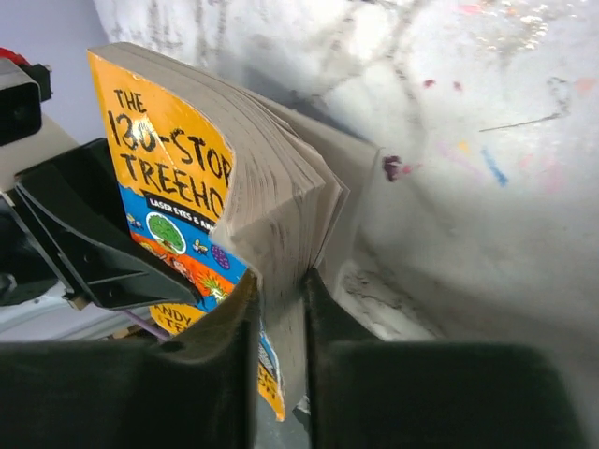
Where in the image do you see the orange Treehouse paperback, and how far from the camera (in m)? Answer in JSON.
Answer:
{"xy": [160, 159], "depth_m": 0.165}

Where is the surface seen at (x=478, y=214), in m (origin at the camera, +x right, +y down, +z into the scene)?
(0.047, -0.003, 0.096)

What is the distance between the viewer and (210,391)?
66 mm

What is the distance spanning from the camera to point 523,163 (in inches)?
3.21

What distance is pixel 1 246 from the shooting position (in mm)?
288

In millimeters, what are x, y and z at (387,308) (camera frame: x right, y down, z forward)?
(35, 33, 149)

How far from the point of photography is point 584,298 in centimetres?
8.0

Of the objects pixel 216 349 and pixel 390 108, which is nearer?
pixel 216 349

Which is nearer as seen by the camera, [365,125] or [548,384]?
[548,384]

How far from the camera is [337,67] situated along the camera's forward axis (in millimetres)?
125

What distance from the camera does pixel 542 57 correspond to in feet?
0.234

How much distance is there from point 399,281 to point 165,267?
0.141 meters

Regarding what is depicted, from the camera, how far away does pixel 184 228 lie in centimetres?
18.5

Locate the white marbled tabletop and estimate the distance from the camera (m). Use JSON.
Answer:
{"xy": [469, 140], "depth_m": 0.092}

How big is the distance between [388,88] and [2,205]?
0.284 m

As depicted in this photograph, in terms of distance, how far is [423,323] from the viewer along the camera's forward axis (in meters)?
0.132

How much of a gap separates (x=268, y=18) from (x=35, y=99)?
0.162m

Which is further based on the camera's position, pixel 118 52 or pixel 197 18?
pixel 197 18

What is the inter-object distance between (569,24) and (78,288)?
0.923 ft
